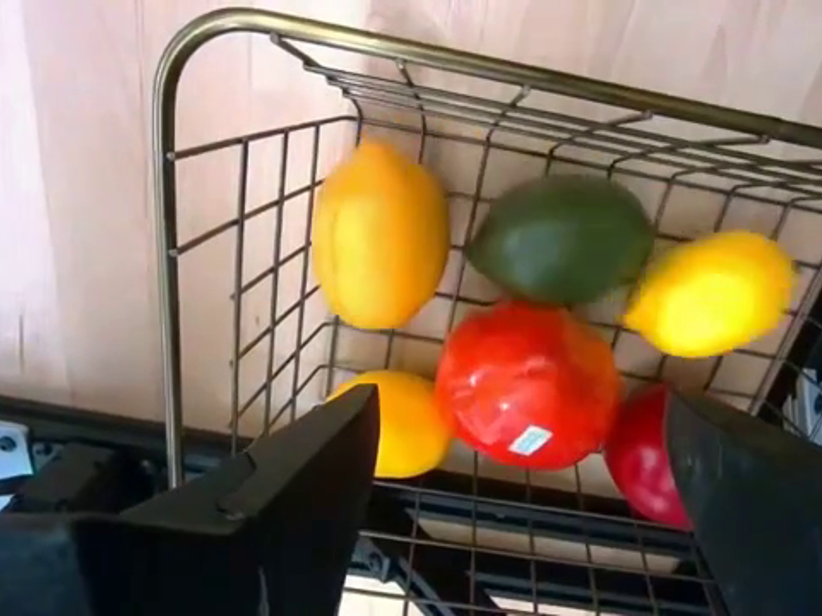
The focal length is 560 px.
Prompt: For the lemon at pixel (x=713, y=296) to reach the location of the red tomato at pixel (x=526, y=368), what distances along the camera's left/right, up/down and forward/back are needed? (Unit: centimeters)
Response: left by 7.4 centimeters, down by 2.9 centimeters and forward by 0.3 centimeters

Prompt: Based on the photo, which is closer to the gripper's fingertips: the basket at pixel (x=504, y=539) or the green avocado?
Response: the green avocado

